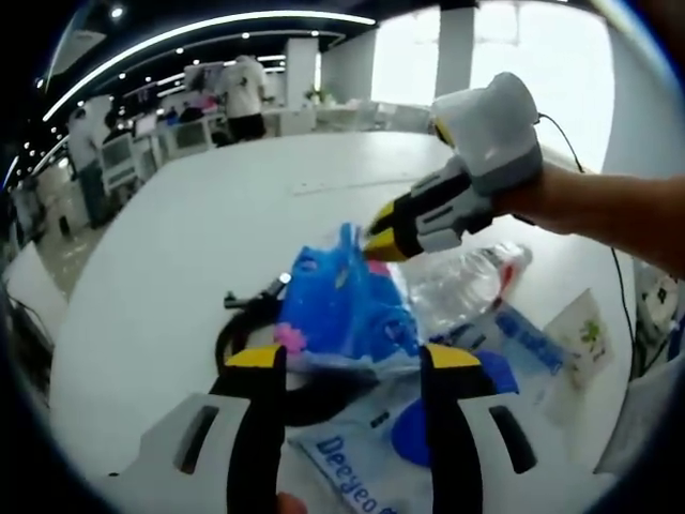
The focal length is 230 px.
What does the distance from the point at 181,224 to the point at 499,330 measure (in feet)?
1.473

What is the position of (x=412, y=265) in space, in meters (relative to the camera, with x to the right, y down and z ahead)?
(0.068, 0.015, 0.247)

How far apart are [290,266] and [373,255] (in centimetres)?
8.9

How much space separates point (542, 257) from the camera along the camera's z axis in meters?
0.273

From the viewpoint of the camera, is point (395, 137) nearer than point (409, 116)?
Yes

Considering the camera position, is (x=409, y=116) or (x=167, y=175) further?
(x=409, y=116)

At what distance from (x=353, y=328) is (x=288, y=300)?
0.064m

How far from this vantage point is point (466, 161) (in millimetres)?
129

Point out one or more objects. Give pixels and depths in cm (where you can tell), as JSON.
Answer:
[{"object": "clear plastic bottle", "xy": [461, 284]}, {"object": "small packet", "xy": [574, 337]}, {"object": "white table", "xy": [182, 237], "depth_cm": 26.8}, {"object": "coiled black cable", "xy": [248, 321]}, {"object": "blue plastic tissue pack", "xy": [343, 312]}]

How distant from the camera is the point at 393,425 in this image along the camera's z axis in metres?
0.111

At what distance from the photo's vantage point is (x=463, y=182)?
0.178 metres

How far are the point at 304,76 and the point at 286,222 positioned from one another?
561.1 centimetres

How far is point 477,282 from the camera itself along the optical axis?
17.3cm

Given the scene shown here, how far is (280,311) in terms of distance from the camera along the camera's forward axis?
165 mm

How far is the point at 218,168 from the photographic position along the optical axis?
1.702 feet

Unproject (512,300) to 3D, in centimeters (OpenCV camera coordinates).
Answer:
(18.2, 5.5, 20.7)

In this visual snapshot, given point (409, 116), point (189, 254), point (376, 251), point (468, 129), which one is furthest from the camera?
point (409, 116)

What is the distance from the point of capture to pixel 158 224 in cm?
29.5
